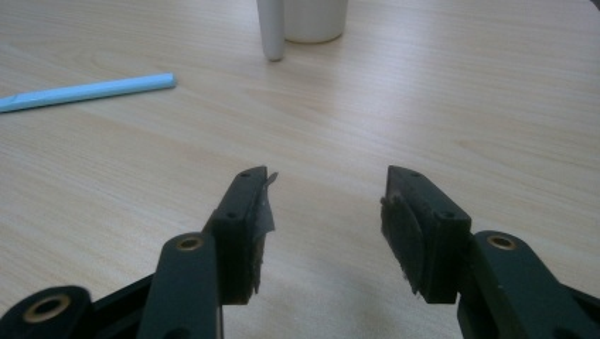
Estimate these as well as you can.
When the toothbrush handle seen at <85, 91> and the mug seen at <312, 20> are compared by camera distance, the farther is the mug.
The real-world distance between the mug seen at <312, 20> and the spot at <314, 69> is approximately five centimetres.
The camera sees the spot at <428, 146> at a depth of eighteen centimetres.
